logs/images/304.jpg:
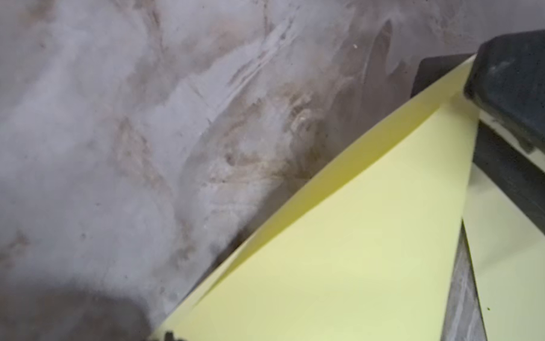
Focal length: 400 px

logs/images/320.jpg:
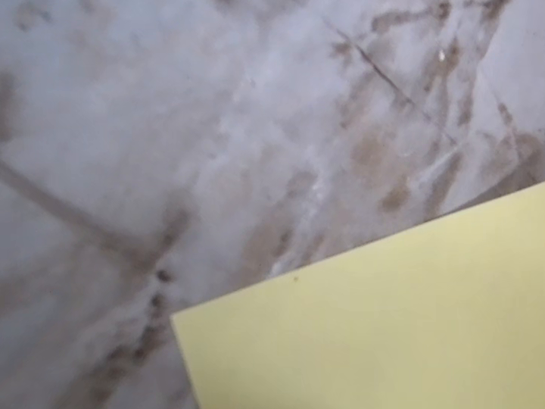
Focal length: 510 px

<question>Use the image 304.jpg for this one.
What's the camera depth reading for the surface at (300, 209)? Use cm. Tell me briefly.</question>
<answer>Its depth is about 12.0 centimetres.</answer>
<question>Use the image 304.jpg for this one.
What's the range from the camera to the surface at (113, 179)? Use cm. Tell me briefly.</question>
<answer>Roughly 8.2 centimetres from the viewpoint.</answer>
